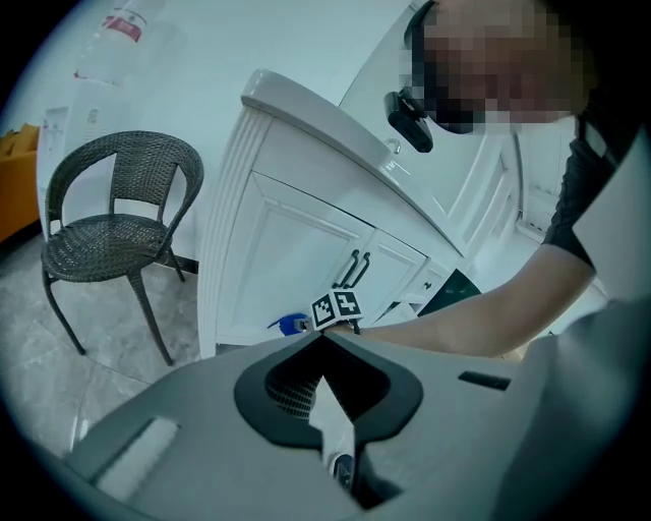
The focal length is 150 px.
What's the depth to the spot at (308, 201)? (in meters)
It's 0.275 m away.
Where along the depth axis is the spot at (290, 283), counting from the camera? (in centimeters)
36.6 cm or so.
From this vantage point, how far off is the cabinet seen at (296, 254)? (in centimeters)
I'd say 32.9 cm.
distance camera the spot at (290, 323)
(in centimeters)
40.7 cm or so.
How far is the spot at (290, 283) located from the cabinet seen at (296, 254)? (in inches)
That's roughly 3.2 in.
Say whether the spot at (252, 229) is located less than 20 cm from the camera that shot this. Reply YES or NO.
NO
